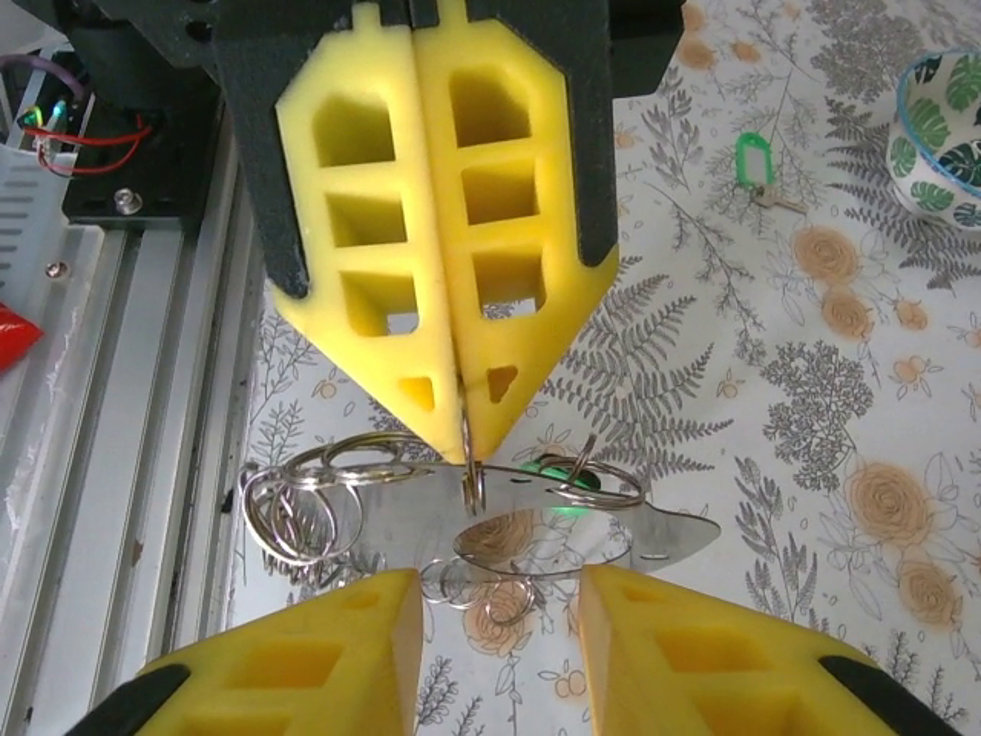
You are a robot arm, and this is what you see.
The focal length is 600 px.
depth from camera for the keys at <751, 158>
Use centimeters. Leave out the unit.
37.7
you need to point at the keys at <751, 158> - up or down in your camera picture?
up
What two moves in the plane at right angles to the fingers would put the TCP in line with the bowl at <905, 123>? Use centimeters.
right: 22.7, up: 5.6
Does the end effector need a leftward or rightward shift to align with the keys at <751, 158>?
right
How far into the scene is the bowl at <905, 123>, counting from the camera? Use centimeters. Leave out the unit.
32.5
